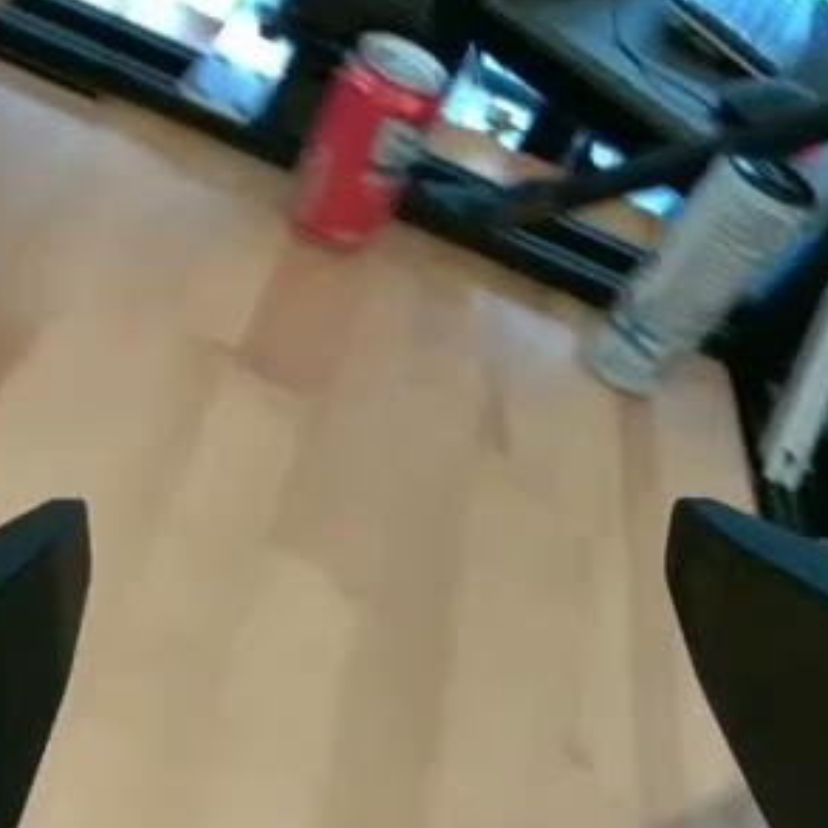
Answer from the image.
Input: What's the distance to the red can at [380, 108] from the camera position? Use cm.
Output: Around 51.5 centimetres.
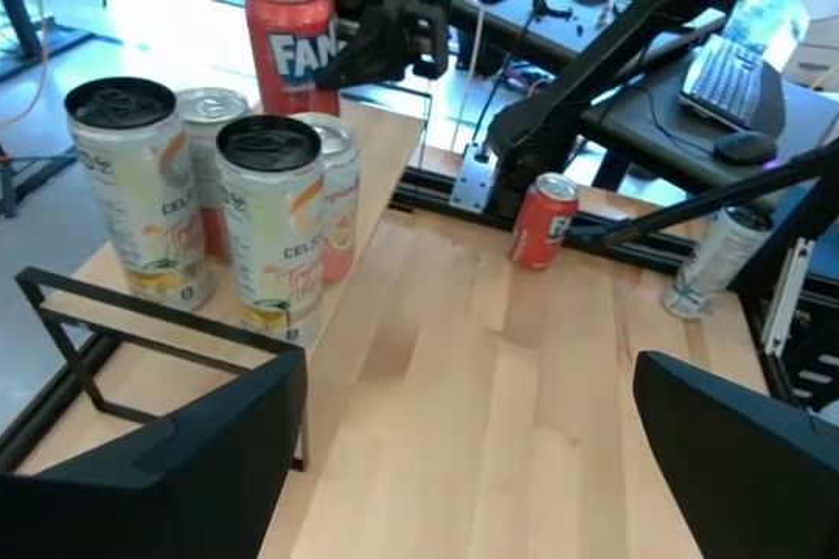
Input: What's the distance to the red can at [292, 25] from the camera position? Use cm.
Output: Around 35.4 centimetres.
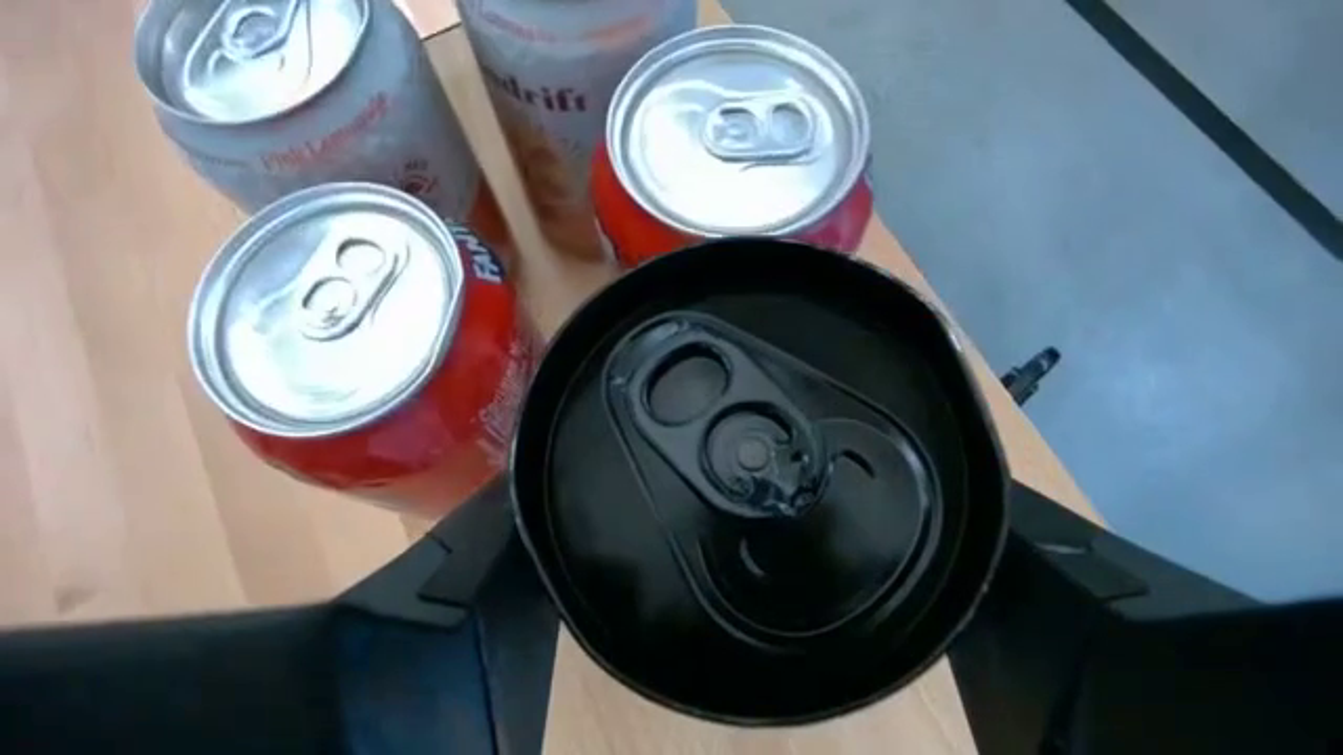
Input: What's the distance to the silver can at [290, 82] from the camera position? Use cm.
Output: Around 15.4 centimetres.
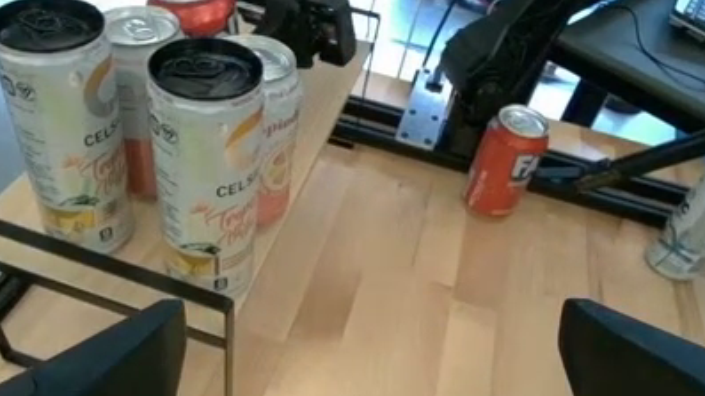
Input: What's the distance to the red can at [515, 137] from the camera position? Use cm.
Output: Around 59.1 centimetres.
